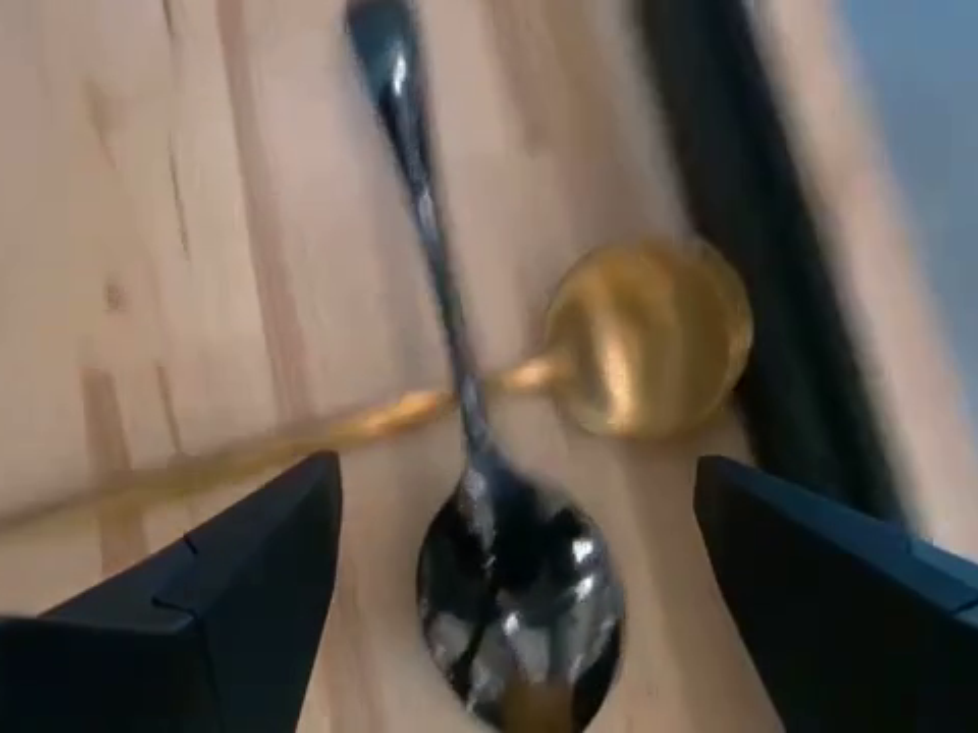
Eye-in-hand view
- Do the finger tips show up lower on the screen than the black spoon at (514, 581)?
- No.
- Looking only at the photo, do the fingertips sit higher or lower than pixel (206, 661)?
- The fingertips are higher in the photo.
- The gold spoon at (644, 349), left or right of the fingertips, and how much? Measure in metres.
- Around 0.022 metres right.
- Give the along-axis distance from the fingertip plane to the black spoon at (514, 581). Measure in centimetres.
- Estimated 0.6 centimetres.
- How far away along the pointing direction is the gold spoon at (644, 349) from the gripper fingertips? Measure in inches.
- 0.9 inches ahead.
